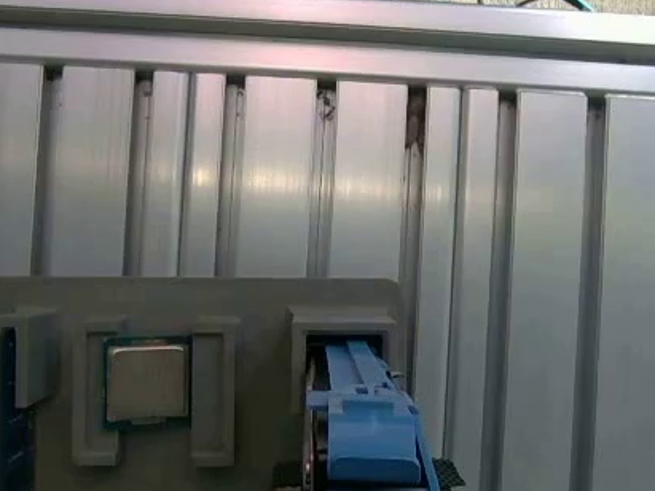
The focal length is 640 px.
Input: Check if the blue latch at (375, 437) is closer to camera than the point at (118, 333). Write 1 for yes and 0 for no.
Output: 1
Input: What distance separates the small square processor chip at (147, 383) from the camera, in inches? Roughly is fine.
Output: 10 inches
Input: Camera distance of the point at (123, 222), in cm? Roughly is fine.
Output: 27 centimetres
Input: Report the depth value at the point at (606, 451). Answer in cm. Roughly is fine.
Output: 28 centimetres
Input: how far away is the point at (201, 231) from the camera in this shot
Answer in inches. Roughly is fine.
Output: 11 inches
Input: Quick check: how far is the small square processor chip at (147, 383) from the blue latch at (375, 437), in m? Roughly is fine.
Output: 0.15 metres
